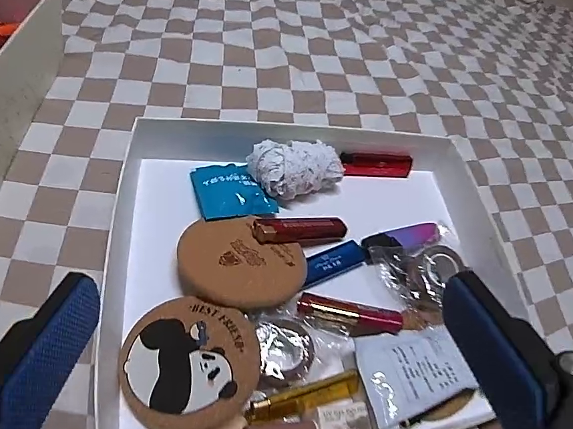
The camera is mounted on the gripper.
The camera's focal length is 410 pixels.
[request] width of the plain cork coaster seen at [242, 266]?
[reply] 0.096 metres, roughly.
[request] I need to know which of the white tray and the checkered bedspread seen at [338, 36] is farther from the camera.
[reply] Farther: the checkered bedspread
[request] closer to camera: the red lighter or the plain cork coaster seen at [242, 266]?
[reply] the plain cork coaster
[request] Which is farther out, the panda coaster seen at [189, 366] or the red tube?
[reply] My answer is the red tube.
